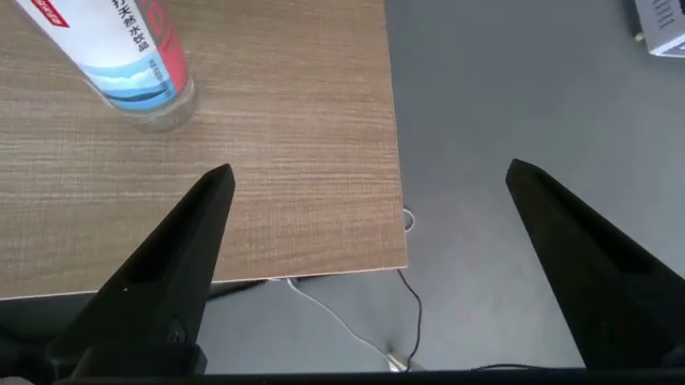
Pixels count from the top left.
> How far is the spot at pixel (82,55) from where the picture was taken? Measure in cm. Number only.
15.2
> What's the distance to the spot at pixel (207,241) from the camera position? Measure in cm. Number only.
9.9
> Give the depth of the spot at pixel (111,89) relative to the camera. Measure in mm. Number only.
184
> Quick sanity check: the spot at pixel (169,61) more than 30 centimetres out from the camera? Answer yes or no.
no
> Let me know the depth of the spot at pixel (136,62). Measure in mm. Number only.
170
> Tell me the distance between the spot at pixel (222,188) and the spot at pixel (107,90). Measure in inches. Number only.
4.8
